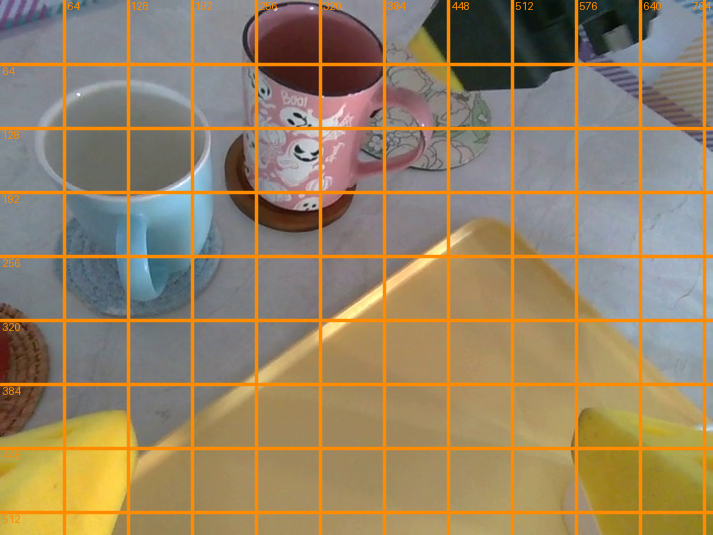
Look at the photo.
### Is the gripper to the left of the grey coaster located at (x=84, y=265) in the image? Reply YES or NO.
NO

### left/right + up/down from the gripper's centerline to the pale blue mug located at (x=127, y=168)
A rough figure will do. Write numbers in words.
left fourteen centimetres and up one centimetre

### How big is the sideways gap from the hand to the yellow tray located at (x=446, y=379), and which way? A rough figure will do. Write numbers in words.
right seven centimetres

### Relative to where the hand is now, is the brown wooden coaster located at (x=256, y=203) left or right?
left

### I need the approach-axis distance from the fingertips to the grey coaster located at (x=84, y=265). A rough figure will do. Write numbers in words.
twenty centimetres

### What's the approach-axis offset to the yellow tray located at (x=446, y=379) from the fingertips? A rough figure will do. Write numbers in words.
eighteen centimetres

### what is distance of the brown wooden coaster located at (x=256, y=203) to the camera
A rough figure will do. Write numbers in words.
thirty-four centimetres

